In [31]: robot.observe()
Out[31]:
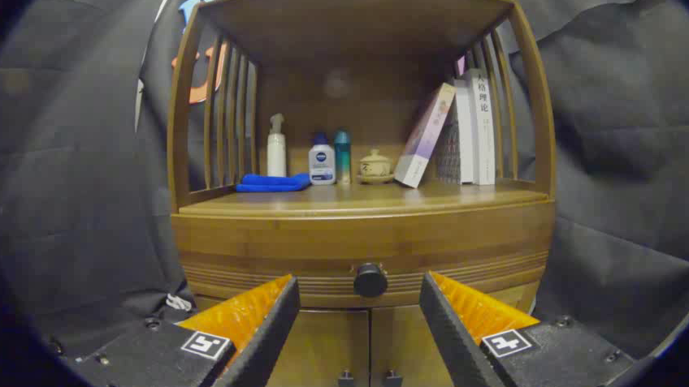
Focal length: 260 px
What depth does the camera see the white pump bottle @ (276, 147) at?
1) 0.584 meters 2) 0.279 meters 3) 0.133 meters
1
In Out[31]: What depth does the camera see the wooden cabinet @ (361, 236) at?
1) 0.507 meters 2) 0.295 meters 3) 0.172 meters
2
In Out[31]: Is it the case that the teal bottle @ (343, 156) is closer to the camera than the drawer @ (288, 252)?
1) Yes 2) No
2
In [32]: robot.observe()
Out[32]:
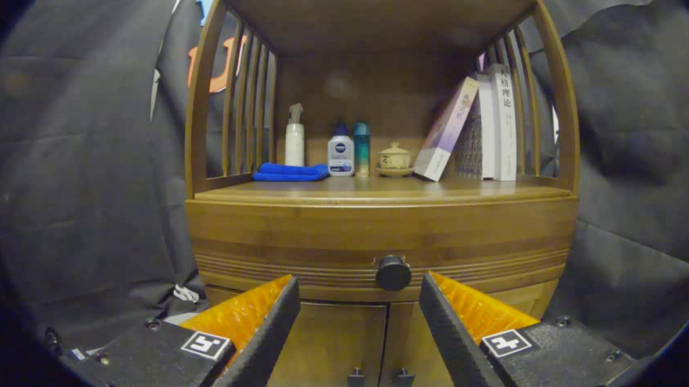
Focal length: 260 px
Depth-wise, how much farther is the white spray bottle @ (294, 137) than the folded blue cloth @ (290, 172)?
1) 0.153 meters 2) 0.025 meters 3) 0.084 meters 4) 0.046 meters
3
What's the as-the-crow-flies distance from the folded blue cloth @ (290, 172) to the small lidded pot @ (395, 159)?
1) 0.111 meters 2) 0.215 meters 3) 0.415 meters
2
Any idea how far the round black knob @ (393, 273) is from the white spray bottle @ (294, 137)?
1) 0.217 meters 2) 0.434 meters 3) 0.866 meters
2
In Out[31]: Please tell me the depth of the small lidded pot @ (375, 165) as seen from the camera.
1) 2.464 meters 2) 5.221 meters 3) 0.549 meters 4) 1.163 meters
3
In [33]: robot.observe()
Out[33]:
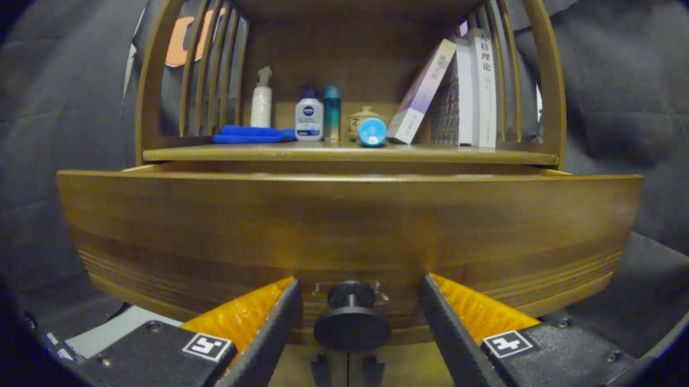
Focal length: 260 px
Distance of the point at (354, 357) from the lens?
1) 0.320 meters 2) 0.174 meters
1
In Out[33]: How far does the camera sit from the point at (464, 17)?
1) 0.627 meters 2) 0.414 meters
2
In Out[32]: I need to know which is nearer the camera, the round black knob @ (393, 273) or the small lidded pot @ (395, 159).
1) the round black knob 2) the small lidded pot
1
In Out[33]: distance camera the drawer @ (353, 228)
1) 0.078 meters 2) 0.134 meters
2
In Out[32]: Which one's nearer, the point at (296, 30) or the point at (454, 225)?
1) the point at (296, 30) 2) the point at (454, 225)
2
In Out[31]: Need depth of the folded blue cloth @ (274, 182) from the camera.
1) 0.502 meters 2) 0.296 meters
1
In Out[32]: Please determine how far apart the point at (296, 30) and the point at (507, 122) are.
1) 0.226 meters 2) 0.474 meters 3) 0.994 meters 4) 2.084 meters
2
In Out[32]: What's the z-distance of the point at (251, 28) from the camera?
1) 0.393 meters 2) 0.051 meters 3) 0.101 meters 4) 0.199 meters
1
